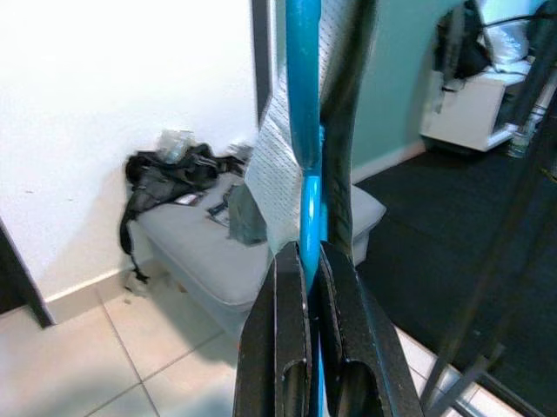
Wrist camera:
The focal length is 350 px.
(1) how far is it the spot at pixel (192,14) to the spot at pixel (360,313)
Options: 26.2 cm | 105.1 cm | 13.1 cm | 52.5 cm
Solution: 105.1 cm
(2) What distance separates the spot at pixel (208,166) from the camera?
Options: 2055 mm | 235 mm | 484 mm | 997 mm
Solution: 997 mm
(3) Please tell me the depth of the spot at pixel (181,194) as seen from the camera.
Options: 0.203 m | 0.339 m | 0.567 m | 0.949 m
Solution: 0.949 m
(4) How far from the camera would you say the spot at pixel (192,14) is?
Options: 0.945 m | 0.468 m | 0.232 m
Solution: 0.945 m
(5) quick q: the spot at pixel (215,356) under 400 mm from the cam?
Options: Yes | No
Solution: No
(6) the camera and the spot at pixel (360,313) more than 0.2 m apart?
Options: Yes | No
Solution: No
